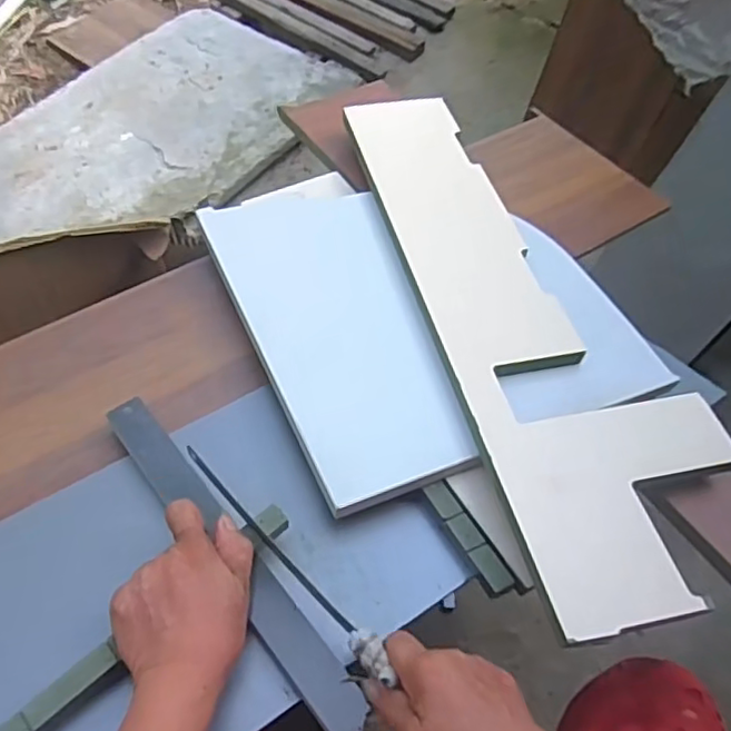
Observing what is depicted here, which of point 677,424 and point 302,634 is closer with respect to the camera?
point 302,634

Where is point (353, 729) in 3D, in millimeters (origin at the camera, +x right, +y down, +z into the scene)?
(-8, 230, 422)

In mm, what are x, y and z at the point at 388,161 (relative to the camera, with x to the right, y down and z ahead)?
(23, -212, 720)

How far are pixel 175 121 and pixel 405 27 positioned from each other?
78.3cm

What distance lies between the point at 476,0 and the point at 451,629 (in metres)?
1.883

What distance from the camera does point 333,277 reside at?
0.656 metres

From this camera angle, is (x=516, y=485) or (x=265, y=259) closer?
(x=516, y=485)

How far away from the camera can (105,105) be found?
163.6 cm

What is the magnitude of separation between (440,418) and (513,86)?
1510mm

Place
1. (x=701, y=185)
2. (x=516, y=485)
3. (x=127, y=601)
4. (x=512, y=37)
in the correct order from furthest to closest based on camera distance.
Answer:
(x=512, y=37)
(x=701, y=185)
(x=516, y=485)
(x=127, y=601)

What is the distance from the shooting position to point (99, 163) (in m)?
1.530

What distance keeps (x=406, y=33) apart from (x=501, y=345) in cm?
167.5

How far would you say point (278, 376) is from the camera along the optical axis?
565 mm

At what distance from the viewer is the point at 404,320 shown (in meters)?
0.622

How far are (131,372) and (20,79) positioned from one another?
1633 mm

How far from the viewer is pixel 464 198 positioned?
2.277 ft

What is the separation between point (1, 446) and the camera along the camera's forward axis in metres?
0.561

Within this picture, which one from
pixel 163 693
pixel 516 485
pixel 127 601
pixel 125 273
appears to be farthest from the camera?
pixel 125 273

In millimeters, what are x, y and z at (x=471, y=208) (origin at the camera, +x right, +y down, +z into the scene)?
(103, -154, 685)

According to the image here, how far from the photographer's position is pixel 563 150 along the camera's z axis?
84.8 cm

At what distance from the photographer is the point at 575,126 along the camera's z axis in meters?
1.582

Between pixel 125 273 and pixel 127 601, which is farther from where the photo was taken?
pixel 125 273

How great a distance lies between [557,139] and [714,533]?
1.734 feet
